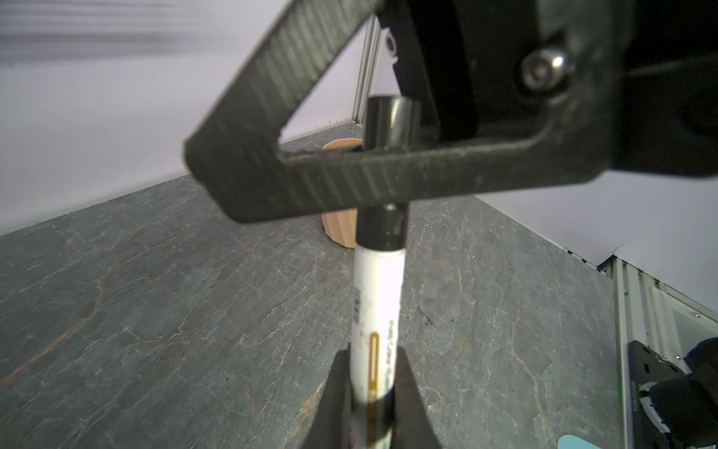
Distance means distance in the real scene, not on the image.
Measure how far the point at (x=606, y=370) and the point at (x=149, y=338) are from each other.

Straight line: 58.6cm.

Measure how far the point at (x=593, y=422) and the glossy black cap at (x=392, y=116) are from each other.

Straight line: 44.4cm.

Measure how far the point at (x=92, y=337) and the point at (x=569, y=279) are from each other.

Straight line: 69.4cm.

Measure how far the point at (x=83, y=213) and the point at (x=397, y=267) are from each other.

Straight line: 50.2cm.

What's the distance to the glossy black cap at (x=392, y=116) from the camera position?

Close to 5.7cm.

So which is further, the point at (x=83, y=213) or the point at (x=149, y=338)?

That's the point at (x=83, y=213).

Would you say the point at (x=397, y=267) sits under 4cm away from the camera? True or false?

false

